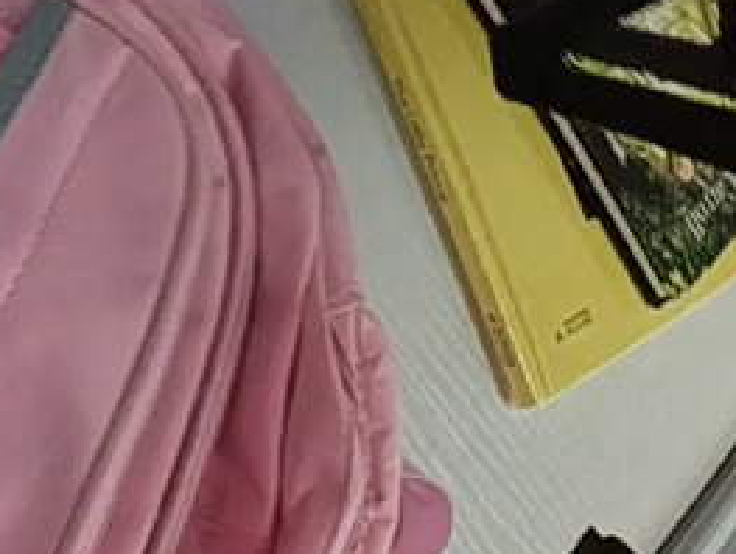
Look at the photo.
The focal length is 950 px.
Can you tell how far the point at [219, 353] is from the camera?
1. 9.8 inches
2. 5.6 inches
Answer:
1
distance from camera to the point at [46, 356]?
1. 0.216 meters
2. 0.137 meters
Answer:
1
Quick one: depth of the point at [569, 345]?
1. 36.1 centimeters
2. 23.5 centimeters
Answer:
1
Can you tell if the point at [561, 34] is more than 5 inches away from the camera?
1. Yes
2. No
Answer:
1
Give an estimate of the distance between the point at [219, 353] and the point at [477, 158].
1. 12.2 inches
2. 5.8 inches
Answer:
2
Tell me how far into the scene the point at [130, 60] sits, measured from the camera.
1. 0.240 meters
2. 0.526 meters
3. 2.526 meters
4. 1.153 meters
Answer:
1
